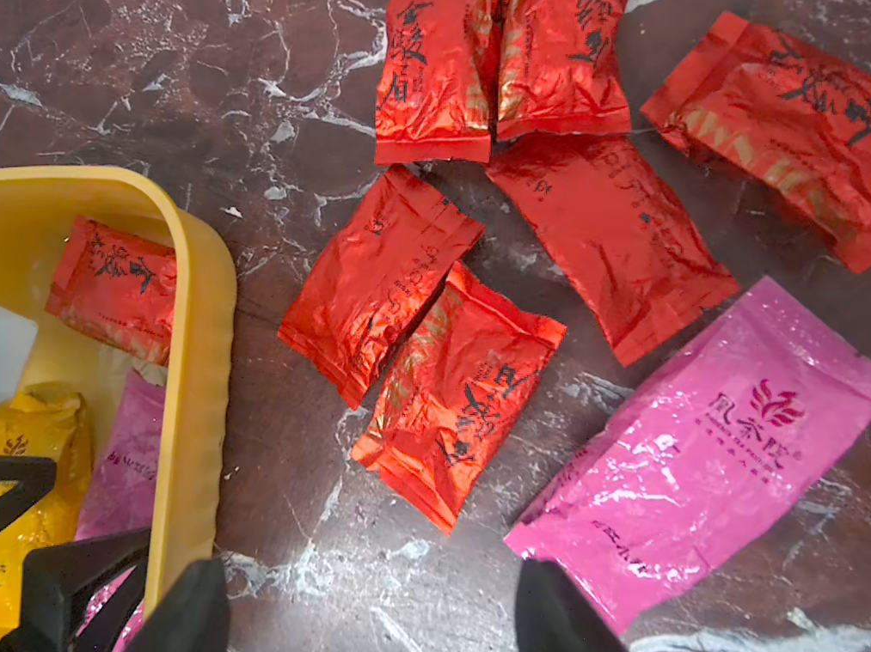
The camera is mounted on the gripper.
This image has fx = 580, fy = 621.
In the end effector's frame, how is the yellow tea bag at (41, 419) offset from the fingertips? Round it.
Left by 18 centimeters, down by 12 centimeters, forward by 18 centimeters
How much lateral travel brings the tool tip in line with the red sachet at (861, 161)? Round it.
Right by 18 centimeters
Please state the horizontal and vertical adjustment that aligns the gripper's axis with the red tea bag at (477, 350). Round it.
Right by 4 centimeters, down by 6 centimeters
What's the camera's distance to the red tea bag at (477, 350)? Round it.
Approximately 25 centimeters
